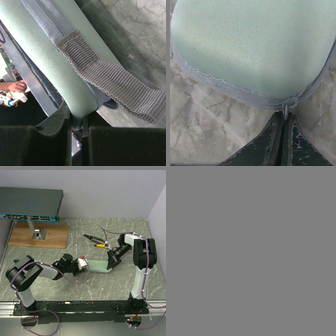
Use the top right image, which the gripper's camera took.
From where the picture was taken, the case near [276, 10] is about 122 mm away.
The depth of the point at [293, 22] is 119 mm.
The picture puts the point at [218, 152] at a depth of 161 mm.
